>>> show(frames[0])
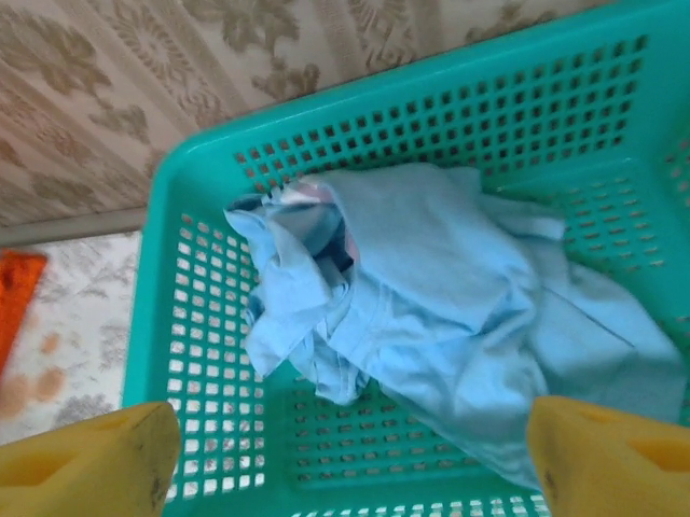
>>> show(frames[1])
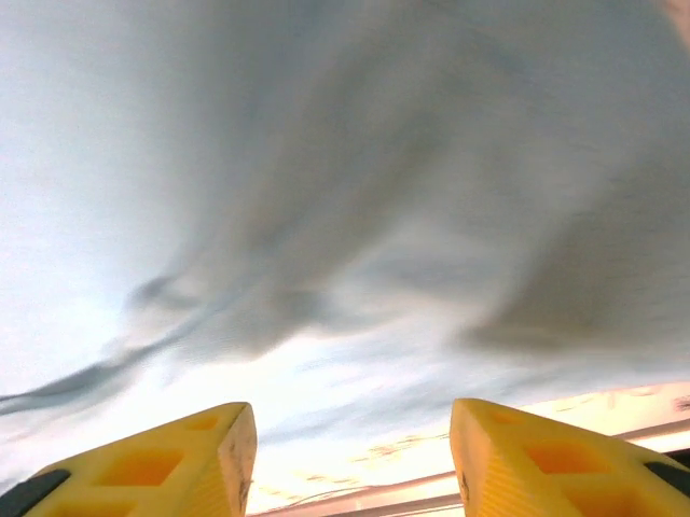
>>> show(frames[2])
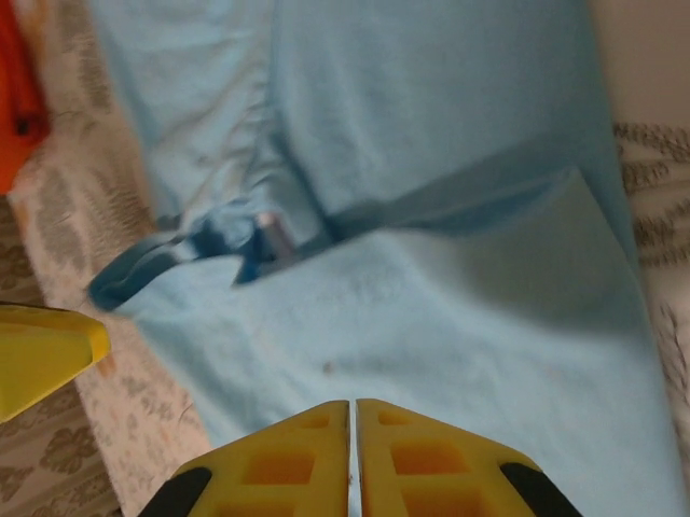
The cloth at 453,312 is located 0.05 m from the end effector's fingertips.
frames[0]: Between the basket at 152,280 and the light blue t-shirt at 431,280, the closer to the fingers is the light blue t-shirt.
